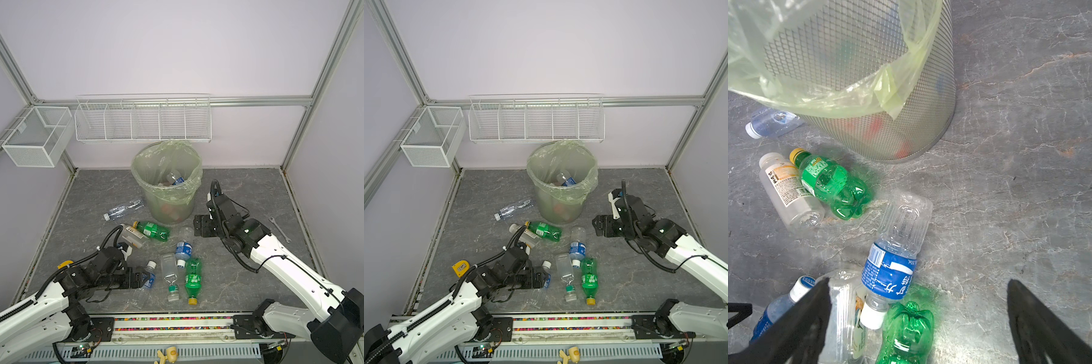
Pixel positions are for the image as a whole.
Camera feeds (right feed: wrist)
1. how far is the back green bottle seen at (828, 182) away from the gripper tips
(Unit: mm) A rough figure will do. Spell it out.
two hundred forty-nine millimetres
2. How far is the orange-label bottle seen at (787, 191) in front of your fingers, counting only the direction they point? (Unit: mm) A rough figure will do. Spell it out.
two hundred sixteen millimetres
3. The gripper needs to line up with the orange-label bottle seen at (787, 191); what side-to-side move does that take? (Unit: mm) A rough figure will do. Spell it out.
left two hundred one millimetres
